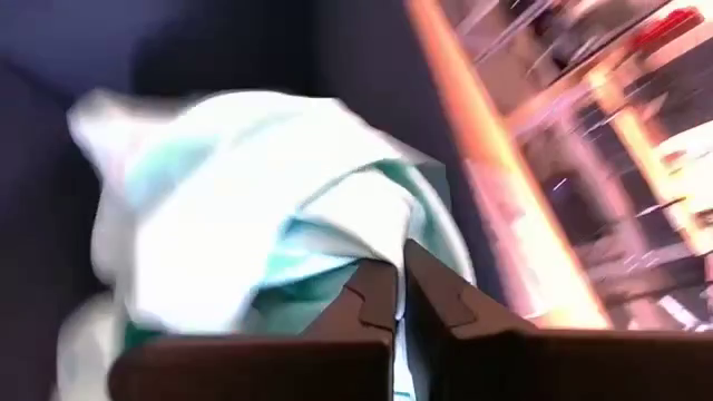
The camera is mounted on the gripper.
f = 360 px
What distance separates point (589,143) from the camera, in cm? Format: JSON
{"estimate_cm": 248.1}
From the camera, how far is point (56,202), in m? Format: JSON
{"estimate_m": 0.328}
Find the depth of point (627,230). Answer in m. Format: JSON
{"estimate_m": 2.254}
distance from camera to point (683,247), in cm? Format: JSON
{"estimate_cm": 209.6}
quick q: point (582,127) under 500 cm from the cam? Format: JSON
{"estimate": true}
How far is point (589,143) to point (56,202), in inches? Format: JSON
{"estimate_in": 113.8}
